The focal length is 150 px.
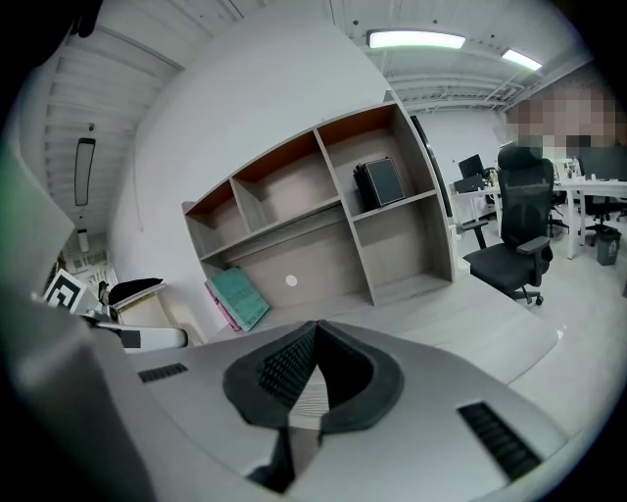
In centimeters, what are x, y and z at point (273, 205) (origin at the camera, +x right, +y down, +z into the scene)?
(-16.8, -17.3, 54.8)

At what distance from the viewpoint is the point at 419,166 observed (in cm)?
33.8

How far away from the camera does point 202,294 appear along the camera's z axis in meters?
0.75

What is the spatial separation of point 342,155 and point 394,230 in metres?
0.32

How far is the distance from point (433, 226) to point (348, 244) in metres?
0.29

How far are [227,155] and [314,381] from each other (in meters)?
0.85

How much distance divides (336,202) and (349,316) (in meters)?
0.34

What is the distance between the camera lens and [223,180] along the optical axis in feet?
1.41

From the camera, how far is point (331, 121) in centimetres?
32.7

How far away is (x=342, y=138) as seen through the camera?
43.1 cm

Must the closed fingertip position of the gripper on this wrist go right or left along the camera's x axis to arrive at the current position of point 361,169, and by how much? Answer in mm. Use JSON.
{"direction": "right", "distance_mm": 121}

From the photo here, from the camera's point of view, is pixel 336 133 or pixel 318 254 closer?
pixel 336 133

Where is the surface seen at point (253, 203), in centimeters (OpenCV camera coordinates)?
(-23.5, -17.1, 50.5)

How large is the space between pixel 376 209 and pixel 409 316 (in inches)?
11.22

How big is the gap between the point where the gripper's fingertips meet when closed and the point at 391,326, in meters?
0.31

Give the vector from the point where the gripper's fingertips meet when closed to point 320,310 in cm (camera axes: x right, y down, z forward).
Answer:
(2.0, 16.6, 40.8)

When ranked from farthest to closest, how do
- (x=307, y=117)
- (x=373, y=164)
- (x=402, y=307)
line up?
1. (x=307, y=117)
2. (x=402, y=307)
3. (x=373, y=164)

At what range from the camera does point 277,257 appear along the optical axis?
23.32 inches

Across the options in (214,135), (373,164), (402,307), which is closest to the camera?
(373,164)

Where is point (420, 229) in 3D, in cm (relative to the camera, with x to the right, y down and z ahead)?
(36.0, -7.0, 45.3)

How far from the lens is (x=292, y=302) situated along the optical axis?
0.63 metres

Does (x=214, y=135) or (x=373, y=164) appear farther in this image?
(x=214, y=135)

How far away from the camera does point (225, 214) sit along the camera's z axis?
0.60m

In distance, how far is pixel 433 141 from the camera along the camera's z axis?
7.307 feet

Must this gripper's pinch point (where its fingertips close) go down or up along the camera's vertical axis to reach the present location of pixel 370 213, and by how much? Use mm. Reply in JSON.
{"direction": "up", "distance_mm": 148}

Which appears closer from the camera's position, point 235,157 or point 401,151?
point 401,151

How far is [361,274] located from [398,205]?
27.9cm
